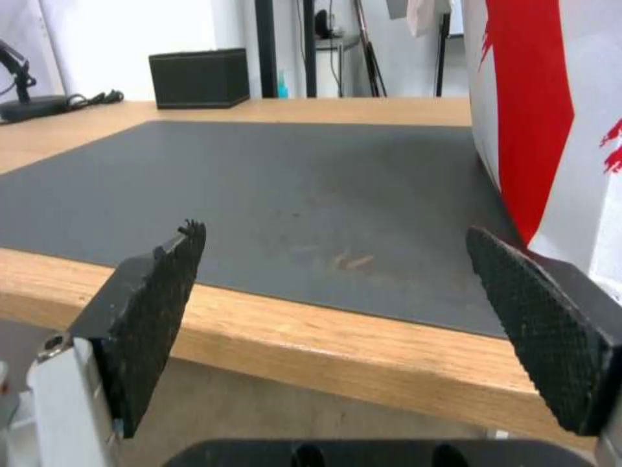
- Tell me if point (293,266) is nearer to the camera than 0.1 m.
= no
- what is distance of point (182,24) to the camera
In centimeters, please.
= 82.1
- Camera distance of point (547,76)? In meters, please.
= 0.167
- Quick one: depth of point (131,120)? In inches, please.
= 27.8
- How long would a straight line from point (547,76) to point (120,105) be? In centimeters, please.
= 98.9
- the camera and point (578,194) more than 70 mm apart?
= yes
